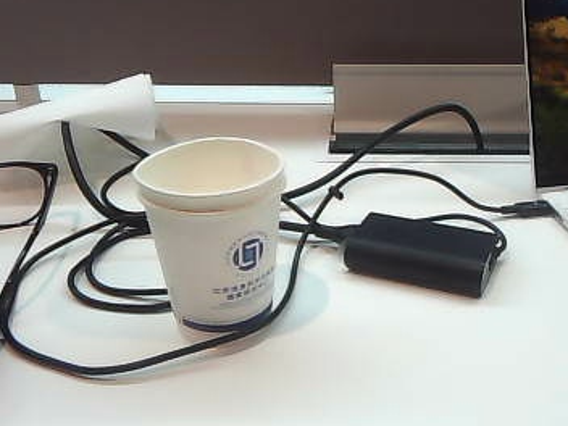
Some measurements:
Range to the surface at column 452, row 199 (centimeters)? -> 54.7 centimetres
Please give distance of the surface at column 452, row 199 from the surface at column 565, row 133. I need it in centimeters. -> 9.9 centimetres
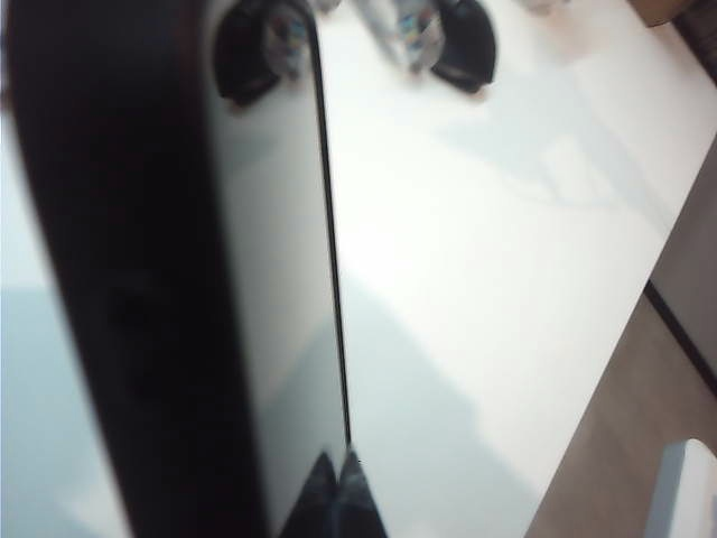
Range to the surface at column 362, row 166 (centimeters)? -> 31.5 centimetres
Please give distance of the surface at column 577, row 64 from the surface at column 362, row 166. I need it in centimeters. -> 46.9 centimetres
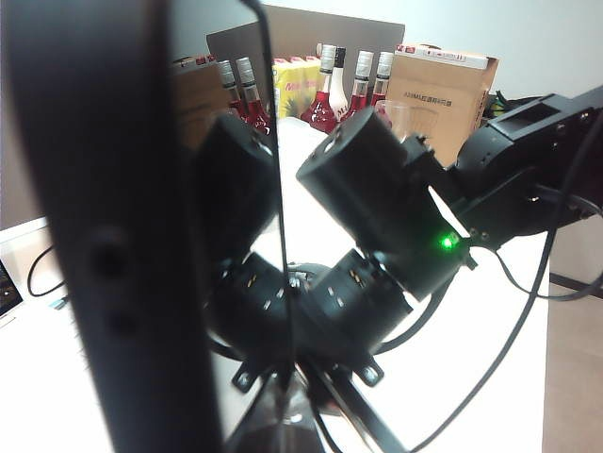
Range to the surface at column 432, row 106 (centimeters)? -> 114.6 centimetres
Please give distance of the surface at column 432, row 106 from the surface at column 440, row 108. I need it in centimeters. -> 2.0 centimetres
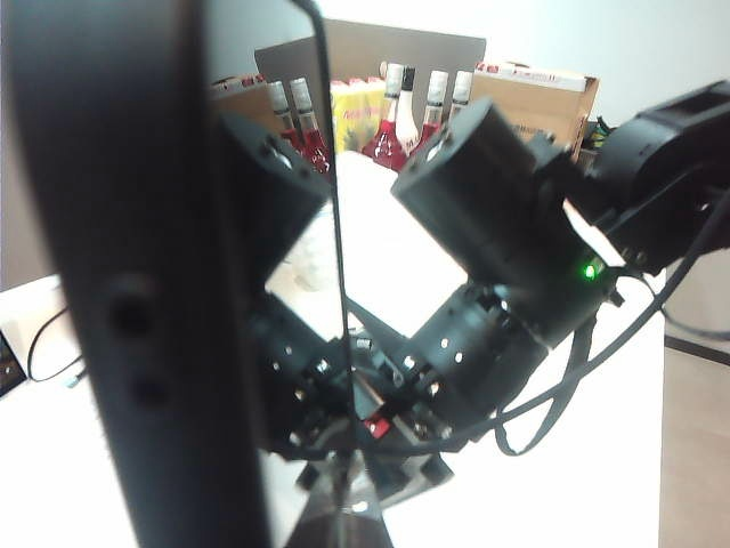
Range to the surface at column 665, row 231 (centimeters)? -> 21.5 centimetres
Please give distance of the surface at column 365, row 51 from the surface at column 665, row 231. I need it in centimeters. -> 97.0 centimetres
